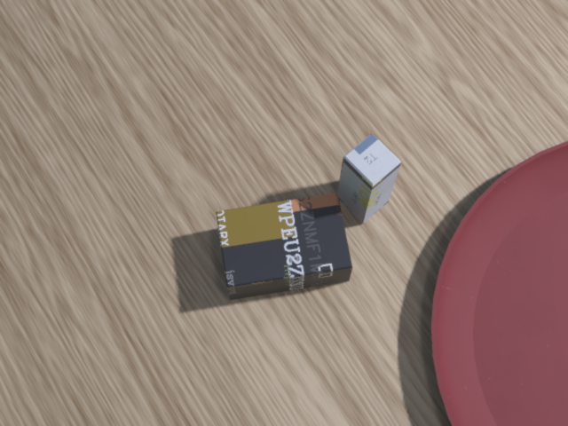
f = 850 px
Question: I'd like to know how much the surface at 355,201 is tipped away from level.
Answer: 90°.

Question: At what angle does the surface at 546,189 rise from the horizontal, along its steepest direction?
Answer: 26°.

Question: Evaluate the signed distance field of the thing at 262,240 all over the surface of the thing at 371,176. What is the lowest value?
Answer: 6 mm.

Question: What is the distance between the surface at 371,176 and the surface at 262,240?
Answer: 69 mm.

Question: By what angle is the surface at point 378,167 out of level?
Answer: 0°.

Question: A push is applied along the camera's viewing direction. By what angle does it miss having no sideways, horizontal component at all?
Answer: 20°.

